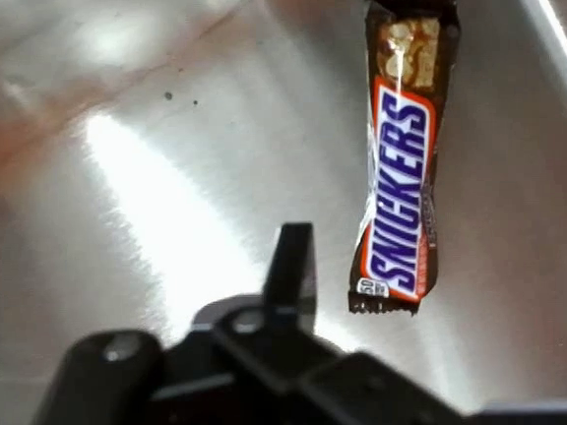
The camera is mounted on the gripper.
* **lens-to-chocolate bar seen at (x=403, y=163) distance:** 25.4 cm
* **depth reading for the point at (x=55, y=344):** 33.3 cm
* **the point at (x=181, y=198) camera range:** 30.1 cm
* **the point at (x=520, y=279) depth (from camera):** 28.4 cm
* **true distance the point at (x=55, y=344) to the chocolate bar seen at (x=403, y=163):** 17.8 cm
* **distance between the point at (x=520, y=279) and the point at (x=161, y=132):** 15.5 cm
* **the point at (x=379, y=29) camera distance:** 24.7 cm
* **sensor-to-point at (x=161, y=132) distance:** 29.1 cm
